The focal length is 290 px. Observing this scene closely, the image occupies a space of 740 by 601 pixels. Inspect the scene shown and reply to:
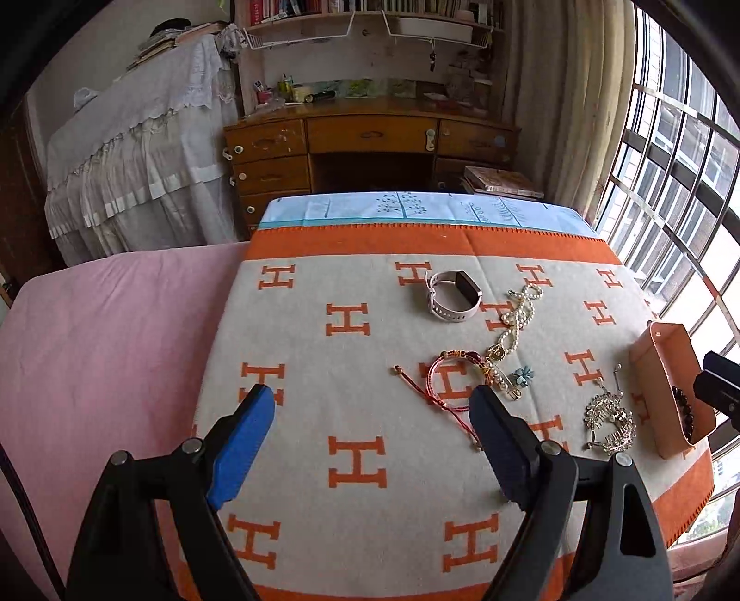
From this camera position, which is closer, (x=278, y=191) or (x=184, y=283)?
(x=184, y=283)

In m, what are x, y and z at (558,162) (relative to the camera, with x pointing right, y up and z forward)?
(0.625, 0.495, 0.678)

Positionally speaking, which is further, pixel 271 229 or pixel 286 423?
pixel 271 229

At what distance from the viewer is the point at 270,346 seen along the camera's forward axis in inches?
11.01

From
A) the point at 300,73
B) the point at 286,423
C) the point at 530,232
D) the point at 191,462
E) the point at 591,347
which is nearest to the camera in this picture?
the point at 191,462

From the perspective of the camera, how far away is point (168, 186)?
0.902 metres

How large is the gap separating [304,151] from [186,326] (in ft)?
2.725

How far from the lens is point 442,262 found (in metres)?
0.361

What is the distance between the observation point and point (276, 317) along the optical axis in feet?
0.998

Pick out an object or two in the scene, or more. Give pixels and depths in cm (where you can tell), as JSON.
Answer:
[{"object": "pink watch", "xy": [451, 296], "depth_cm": 32.1}, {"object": "wooden desk", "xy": [370, 139], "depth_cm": 92.6}, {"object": "pink sheet", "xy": [102, 333]}, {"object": "pearl necklace", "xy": [516, 319]}, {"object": "red cord bracelet", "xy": [451, 377]}, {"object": "blue flower brooch", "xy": [521, 377], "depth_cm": 24.7}]

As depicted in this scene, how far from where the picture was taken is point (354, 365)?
26.6 cm

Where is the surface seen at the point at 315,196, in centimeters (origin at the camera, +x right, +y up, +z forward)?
(-9.8, 21.8, 49.2)

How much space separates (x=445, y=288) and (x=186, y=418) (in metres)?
0.410

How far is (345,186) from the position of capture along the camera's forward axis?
122.5cm

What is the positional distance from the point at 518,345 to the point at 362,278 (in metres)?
0.197

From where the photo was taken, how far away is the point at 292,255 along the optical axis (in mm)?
374

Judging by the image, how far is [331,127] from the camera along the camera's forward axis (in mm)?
888

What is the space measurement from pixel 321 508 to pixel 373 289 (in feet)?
0.774
